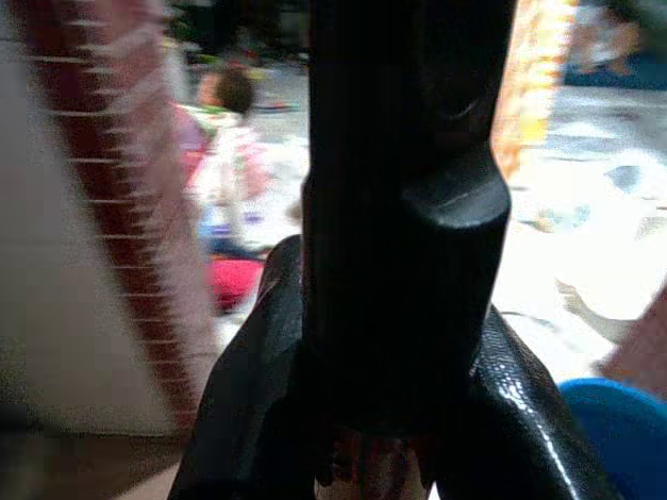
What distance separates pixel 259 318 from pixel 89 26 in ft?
1.48

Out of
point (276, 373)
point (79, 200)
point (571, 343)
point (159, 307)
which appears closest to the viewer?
point (276, 373)

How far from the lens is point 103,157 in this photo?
46.6cm

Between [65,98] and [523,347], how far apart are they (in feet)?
1.60

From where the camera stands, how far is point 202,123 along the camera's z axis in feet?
3.40

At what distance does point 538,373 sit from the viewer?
62 mm

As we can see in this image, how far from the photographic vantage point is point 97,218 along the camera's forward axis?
1.717 ft

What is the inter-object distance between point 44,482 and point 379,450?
1.00 meters

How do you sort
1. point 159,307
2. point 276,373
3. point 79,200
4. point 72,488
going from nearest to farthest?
point 276,373 < point 79,200 < point 159,307 < point 72,488

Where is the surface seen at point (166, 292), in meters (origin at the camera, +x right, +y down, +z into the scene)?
(-0.234, 0.059, 0.611)

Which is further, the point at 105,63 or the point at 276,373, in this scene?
the point at 105,63

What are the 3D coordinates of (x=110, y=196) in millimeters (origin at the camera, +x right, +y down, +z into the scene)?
(-257, -62, 500)

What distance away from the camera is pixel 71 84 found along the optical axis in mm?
413

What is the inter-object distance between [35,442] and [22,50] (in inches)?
30.39

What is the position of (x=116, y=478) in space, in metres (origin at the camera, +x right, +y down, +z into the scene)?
(-0.406, 0.427, 0.810)

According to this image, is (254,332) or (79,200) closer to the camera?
(254,332)

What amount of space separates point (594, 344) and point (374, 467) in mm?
1093

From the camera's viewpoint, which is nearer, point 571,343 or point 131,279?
point 131,279

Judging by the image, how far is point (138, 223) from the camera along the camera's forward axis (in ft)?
1.73

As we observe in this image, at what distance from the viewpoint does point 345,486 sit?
71mm

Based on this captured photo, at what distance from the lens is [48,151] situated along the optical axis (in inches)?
18.32

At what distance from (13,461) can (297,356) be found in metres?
1.04

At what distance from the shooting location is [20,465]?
81.9 centimetres
